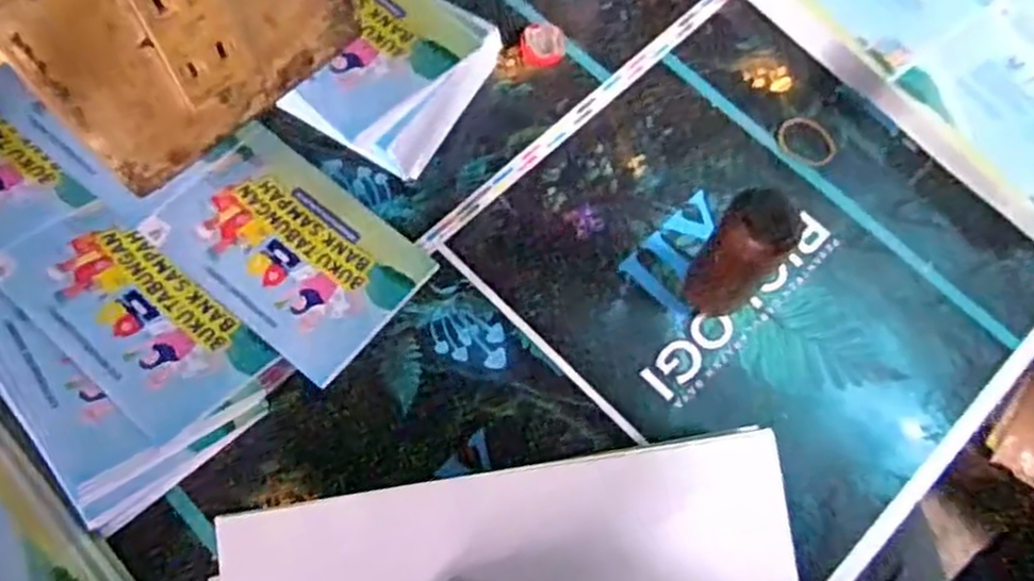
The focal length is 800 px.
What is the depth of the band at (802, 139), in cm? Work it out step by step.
Endpoints: (780, 123), (834, 159)
Real span ≈ 4.5 cm
Apparent span = √((834 - 780)² + (159 - 123)²) = 65 px
Depth = focal length × real span / apparent span = 800 × 4.5 / 65 = 55.4 cm
